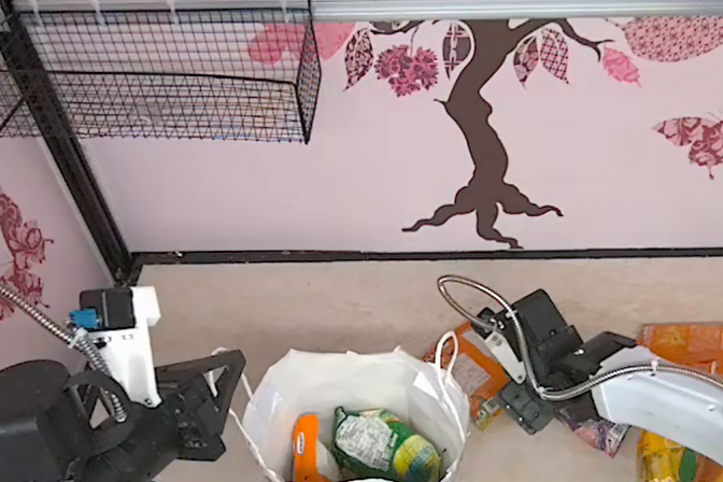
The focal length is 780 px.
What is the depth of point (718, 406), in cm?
60.9
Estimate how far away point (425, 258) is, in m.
1.227
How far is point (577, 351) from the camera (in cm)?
75.5
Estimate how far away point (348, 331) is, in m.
1.142
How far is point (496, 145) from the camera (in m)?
1.142
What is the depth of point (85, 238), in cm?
116.6
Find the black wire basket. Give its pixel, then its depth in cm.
(99, 67), 97.4 cm
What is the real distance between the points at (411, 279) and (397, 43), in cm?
35.6
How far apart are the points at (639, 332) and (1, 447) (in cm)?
85.0
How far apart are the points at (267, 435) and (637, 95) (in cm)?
68.1
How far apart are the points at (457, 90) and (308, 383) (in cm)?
48.1
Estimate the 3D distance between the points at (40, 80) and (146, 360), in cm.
60.5
